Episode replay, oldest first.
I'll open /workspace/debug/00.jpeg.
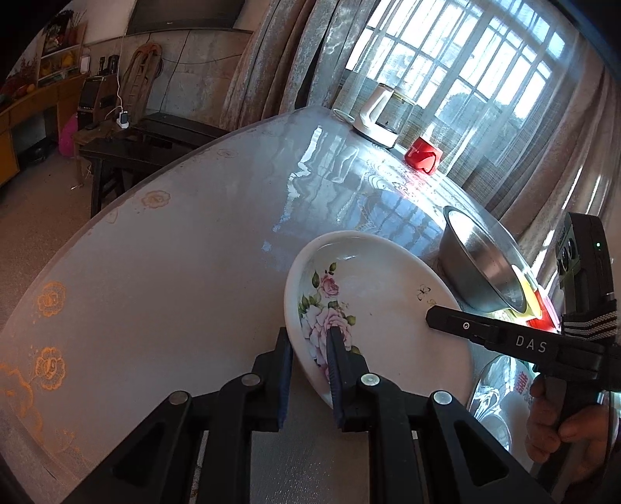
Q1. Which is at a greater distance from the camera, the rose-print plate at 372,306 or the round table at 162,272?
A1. the rose-print plate

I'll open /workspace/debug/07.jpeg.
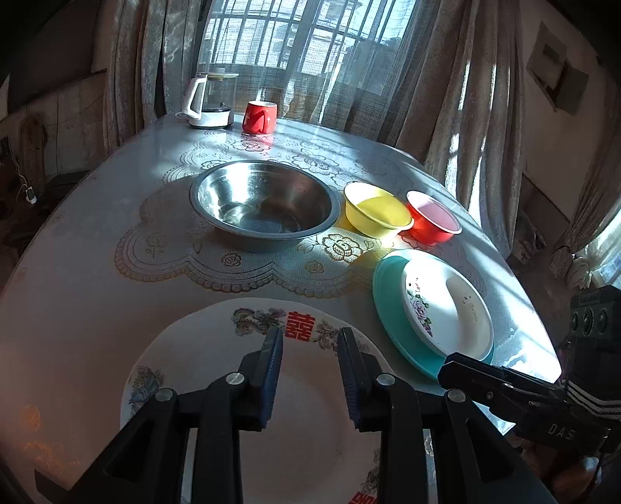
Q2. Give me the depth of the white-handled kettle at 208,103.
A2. approx. 482 millimeters

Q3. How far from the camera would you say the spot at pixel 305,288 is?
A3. approx. 249 millimeters

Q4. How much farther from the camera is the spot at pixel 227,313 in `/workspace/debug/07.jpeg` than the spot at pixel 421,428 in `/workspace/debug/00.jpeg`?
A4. 105 millimeters

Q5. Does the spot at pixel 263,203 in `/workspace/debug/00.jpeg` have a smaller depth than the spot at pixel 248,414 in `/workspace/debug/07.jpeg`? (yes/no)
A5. no

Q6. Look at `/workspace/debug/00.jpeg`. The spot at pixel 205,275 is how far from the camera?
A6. approx. 144 millimeters

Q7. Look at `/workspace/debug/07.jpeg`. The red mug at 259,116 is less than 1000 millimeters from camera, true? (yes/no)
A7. yes

